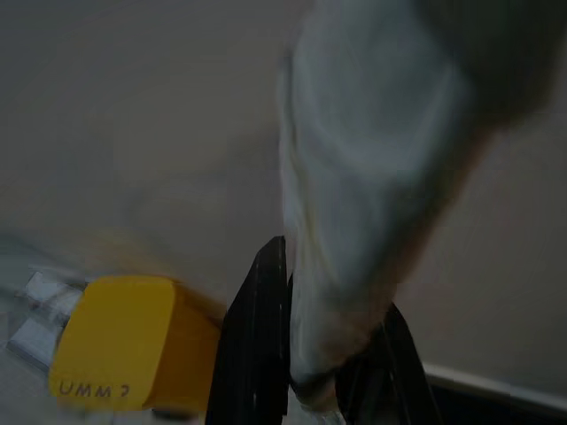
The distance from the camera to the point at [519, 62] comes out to 8.8 cm.
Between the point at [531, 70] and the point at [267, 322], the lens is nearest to the point at [267, 322].
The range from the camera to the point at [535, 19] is 8.4 cm.
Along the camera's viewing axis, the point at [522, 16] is 8.3 cm out.
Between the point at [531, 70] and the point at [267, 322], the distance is 8.9 cm.
